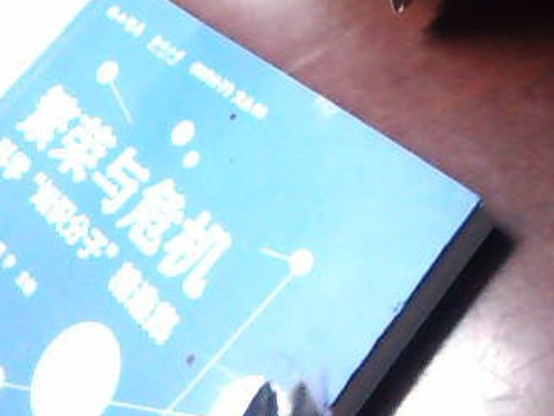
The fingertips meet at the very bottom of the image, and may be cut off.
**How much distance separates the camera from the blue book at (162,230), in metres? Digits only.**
0.22

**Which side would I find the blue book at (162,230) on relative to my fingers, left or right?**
left

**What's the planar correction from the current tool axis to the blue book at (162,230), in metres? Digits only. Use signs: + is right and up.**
(-0.05, -0.06)

